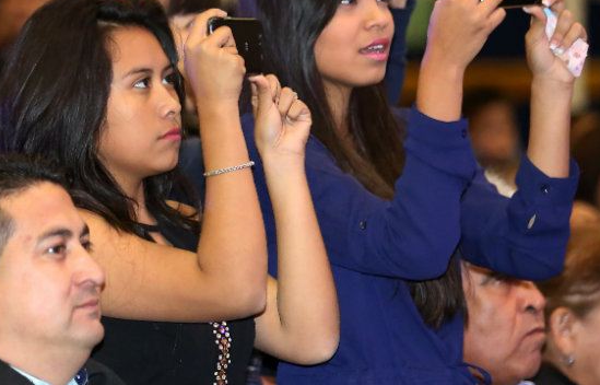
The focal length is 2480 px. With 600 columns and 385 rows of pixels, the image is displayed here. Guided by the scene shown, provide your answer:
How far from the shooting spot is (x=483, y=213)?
513 cm

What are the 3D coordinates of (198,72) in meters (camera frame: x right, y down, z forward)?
(-0.18, -0.21, 4.44)

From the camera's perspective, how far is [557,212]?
486cm

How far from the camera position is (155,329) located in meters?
4.43

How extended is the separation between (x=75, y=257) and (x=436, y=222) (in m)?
0.78

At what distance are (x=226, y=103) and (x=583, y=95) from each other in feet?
33.5

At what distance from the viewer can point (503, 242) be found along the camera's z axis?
498 cm

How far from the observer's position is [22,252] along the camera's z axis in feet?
12.7

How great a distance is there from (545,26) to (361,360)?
2.45 ft

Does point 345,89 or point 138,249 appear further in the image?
point 345,89

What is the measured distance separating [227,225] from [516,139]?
979cm

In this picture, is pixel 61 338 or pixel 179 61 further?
pixel 179 61

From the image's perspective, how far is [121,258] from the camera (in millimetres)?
4319

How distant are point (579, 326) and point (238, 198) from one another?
6.98ft

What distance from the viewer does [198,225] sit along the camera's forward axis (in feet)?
16.2

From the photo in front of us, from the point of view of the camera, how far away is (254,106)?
15.3 ft

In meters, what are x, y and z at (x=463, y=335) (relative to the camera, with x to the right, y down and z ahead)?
(0.35, 0.31, 5.37)

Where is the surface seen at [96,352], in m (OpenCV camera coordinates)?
(-0.36, 0.28, 4.34)

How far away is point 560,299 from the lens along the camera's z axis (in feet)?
20.7

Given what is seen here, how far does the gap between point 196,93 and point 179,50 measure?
0.61m

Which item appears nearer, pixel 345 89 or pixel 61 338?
pixel 61 338
